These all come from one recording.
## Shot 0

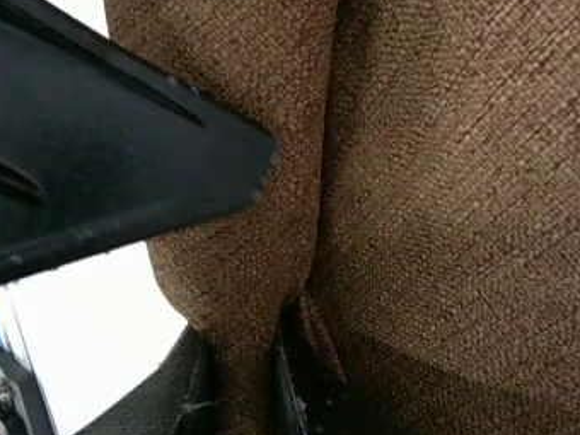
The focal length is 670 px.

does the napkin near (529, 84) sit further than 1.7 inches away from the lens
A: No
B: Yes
B
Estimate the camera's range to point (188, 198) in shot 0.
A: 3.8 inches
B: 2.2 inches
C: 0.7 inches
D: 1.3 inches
A
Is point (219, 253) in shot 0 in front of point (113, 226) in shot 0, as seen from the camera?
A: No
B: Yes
A
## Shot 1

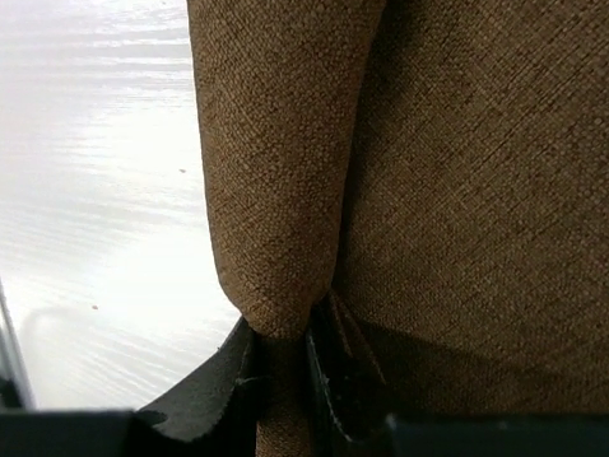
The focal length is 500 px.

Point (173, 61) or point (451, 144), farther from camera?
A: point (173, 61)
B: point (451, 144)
A
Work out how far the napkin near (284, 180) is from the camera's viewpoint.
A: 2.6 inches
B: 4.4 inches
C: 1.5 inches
B
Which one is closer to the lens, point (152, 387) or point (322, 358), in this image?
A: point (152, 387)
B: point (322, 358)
B
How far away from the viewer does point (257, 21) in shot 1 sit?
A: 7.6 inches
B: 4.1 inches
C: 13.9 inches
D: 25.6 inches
B
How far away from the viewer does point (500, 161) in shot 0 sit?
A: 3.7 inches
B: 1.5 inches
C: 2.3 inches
A
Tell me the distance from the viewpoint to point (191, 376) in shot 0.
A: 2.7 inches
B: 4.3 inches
B
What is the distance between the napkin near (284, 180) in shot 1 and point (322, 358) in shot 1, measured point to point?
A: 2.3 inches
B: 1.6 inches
B
